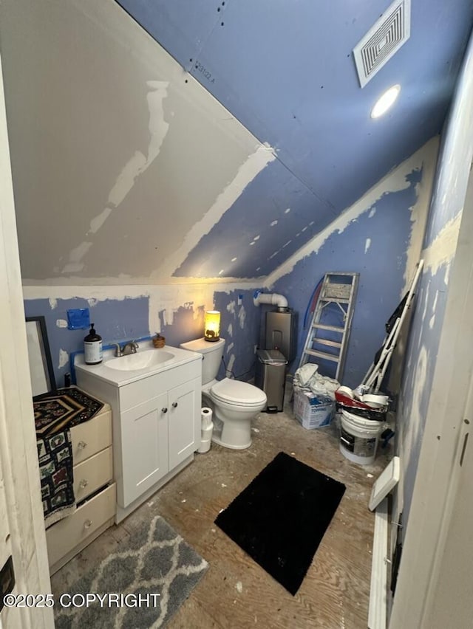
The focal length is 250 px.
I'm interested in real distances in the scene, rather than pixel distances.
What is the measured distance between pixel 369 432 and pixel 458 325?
1.72 metres

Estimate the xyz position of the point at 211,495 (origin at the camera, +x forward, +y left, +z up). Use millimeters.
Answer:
(1572, 158, -1120)

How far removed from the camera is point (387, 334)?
230 cm

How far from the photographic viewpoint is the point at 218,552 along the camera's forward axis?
1255 millimetres

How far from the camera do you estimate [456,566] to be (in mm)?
391

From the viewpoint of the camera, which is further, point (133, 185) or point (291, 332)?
point (291, 332)

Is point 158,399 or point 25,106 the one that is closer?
point 25,106

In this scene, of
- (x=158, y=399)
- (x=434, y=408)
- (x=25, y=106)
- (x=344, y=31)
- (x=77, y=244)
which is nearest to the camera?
(x=434, y=408)

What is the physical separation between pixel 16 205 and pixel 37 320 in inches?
24.2

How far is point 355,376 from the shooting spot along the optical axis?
262 centimetres

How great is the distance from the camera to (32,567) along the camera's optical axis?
1.47 feet

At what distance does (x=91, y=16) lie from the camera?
637 millimetres

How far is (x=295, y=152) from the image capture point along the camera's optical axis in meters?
1.36

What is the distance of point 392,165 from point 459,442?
96.9 inches

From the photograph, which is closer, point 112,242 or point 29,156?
point 29,156

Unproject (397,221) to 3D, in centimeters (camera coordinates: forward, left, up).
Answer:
(229, -146, 84)

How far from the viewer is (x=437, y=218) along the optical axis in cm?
147

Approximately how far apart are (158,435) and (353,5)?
2037mm

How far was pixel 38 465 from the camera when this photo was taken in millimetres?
450

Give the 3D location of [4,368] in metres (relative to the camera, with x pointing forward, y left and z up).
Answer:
(0.38, 0.35, -0.08)

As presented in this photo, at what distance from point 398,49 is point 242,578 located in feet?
7.91

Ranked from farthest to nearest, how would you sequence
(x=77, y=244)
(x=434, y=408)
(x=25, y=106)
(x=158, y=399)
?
(x=158, y=399) → (x=77, y=244) → (x=25, y=106) → (x=434, y=408)

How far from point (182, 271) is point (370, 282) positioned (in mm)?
1794
